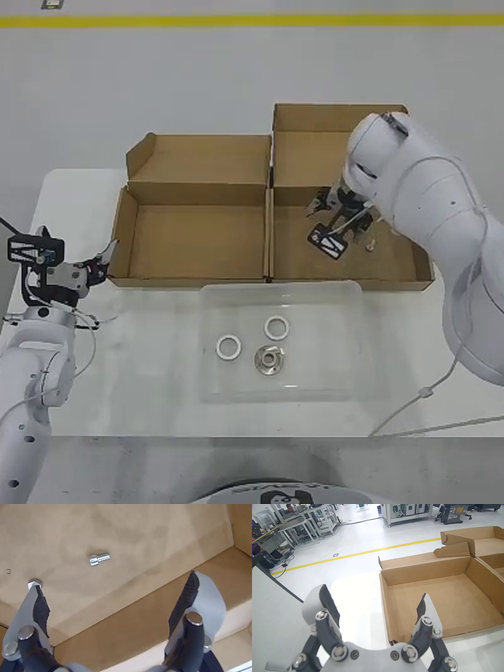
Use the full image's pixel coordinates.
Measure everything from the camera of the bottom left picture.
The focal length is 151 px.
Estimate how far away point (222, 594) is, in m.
0.155
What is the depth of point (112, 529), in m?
0.146
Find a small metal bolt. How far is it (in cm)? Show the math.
Position in the image: (99, 559)
Endpoints: (89, 561), (110, 557)
Size in pixels = √((110 − 89)² + (561 − 557)²) = 21 px
Physical size ≈ 2.2 cm
Distance from the camera = focal length × physical size / size in pixels = 151 × 2.2 / 21 = 15.8 cm
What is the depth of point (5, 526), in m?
0.129
